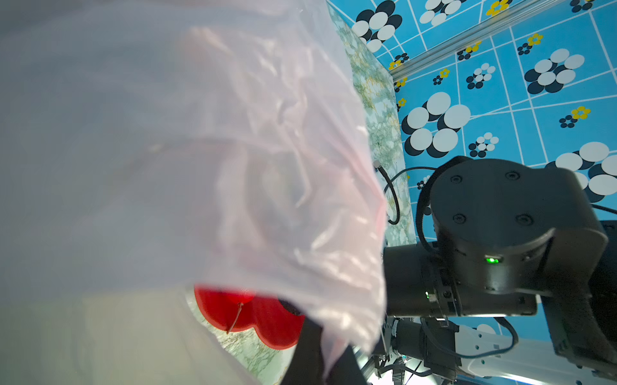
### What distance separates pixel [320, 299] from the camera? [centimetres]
Roughly 8.4 centimetres.

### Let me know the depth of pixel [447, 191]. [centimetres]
13.0 centimetres or so.

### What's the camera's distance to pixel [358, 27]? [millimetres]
Close to 660 millimetres.

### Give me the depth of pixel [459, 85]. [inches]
Its depth is about 29.2 inches.

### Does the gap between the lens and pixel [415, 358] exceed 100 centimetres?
no

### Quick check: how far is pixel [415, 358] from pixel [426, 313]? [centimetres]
~39.5 centimetres

